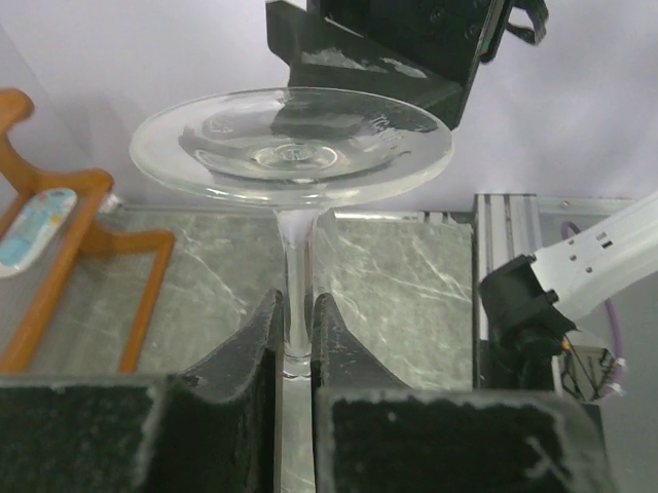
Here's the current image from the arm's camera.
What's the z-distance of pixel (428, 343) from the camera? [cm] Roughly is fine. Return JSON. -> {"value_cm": 57}
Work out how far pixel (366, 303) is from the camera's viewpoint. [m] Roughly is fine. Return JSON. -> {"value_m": 0.62}
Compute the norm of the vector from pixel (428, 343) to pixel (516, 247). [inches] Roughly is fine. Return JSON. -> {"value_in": 8}
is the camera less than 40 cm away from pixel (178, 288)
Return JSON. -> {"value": false}
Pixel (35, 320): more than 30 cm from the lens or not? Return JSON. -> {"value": true}
